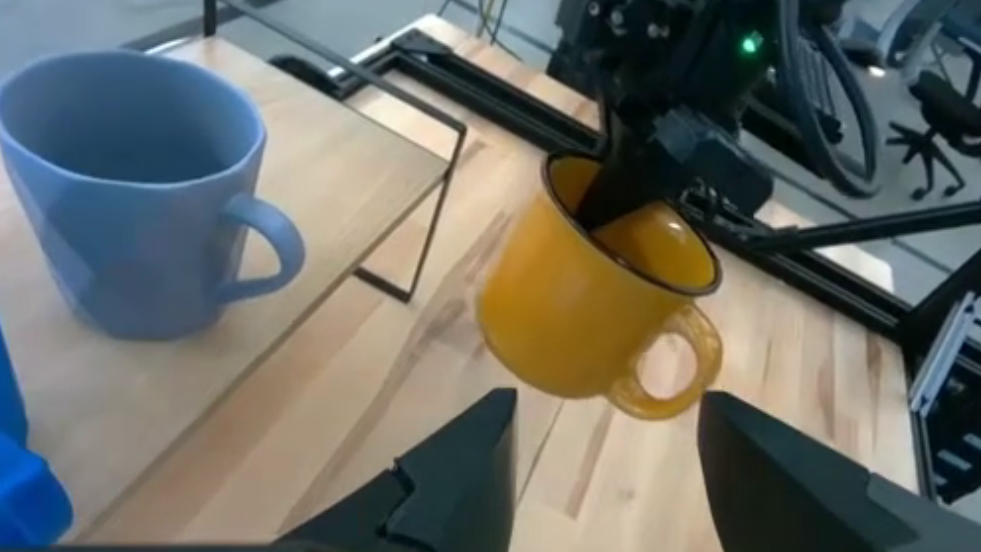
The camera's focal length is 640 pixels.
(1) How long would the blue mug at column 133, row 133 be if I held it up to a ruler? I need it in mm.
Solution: 126 mm
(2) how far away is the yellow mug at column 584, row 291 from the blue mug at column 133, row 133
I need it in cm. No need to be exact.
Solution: 21 cm
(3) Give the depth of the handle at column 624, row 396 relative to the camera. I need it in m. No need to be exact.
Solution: 0.36 m
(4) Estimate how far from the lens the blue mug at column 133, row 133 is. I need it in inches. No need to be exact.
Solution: 11 in
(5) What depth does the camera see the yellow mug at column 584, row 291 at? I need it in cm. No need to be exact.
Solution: 32 cm
